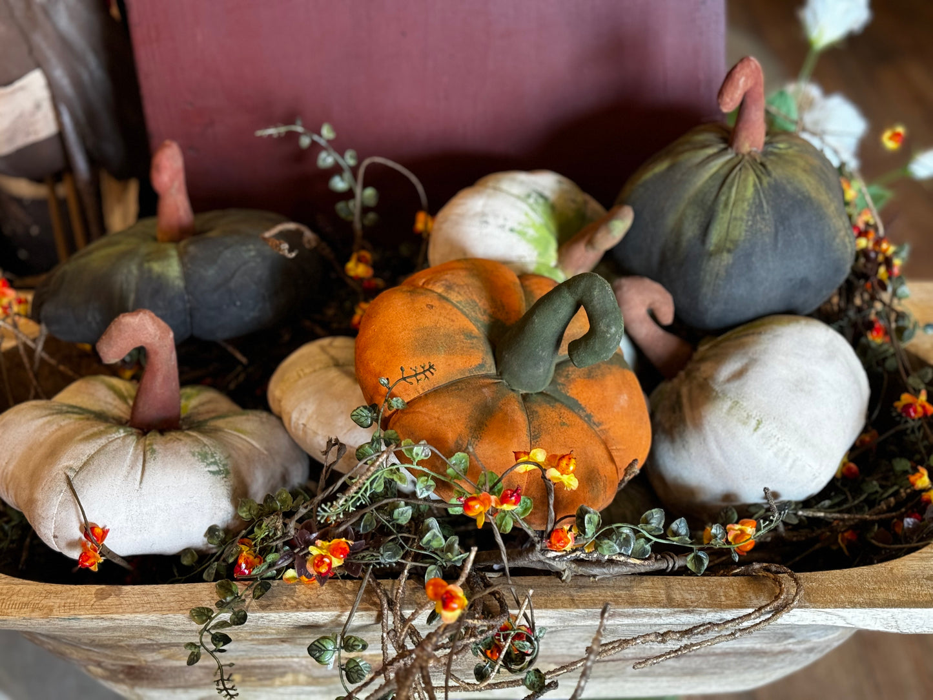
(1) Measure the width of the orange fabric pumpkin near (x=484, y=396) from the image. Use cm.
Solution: Roughly 14.4 centimeters.
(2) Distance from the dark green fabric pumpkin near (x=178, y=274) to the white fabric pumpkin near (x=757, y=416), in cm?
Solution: Roughly 31.3 centimeters.
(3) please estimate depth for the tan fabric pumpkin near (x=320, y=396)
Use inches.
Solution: Roughly 23.1 inches.
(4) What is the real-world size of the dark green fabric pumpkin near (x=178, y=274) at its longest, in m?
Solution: Roughly 0.156 meters.
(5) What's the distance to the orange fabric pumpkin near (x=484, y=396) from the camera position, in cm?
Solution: Roughly 53.8 centimeters.
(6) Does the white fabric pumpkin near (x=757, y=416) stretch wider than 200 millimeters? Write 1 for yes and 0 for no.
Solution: 0
